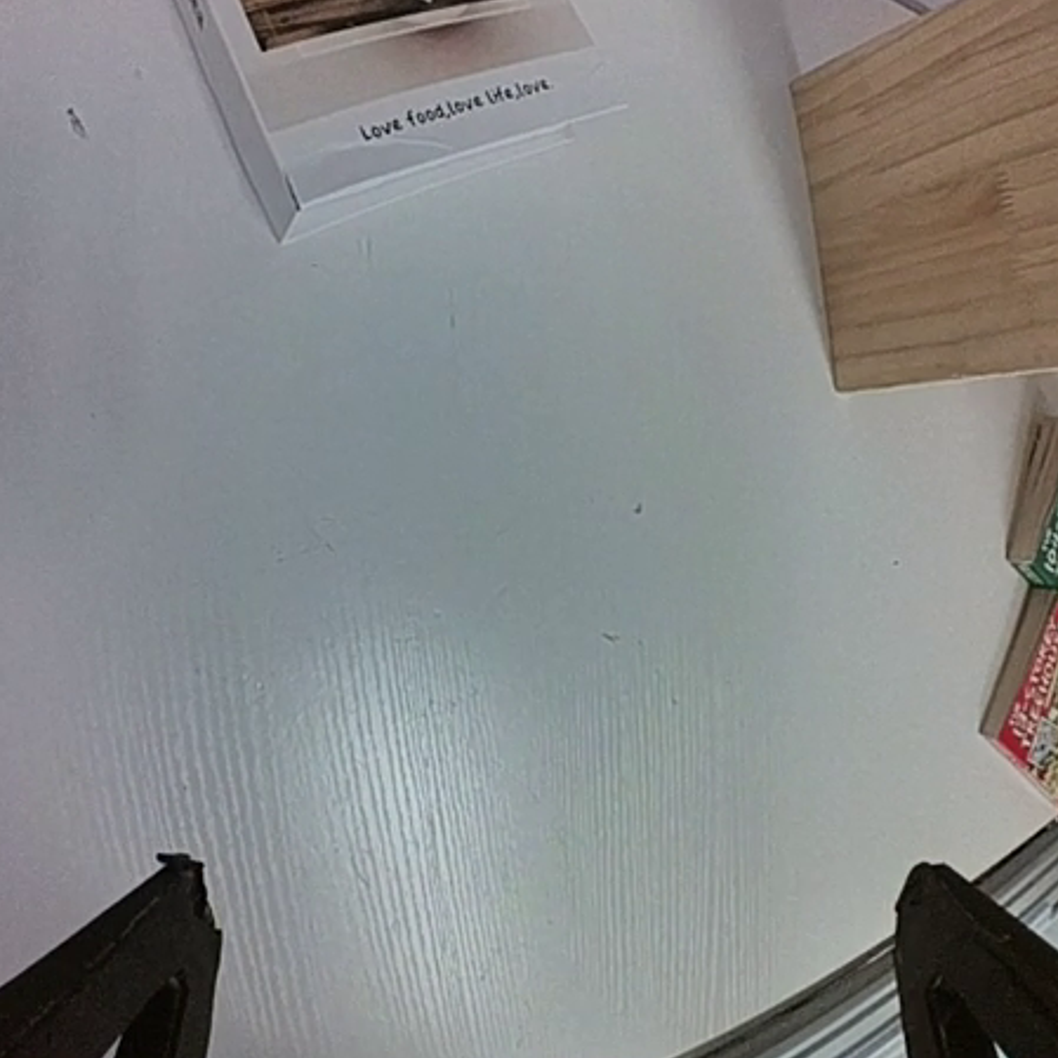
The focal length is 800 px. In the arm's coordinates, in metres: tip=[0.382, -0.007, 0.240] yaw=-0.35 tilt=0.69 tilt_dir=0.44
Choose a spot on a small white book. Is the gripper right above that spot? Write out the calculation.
Small white book: pixel (373, 81)
Spot straight below the gripper: (262, 659)
Offset right in the picture ≈ 0.023 m
Offset up in the picture ≈ 0.222 m
Picture right, in the arm's axes = (cos(yaw), sin(yaw)) = (cos(-0.35), sin(-0.35)) = (0.939, -0.343)
Picture up, in the arm's axes = (-sin(yaw), cos(yaw)) = (0.343, 0.939)
Move = offset right × picture right + offset up × picture up = 0.023 × (0.939, -0.343) + 0.222 × (0.343, 0.939) = (0.098, 0.201) m
New position = tip + move = (0.382, -0.007) + (0.098, 0.201) = (0.480, 0.194) m
Length of the move = √(0.098² + 0.201²) = 0.224 m
Lined up (within 0.02 m)? 0.224 ≥ 0.02, so no
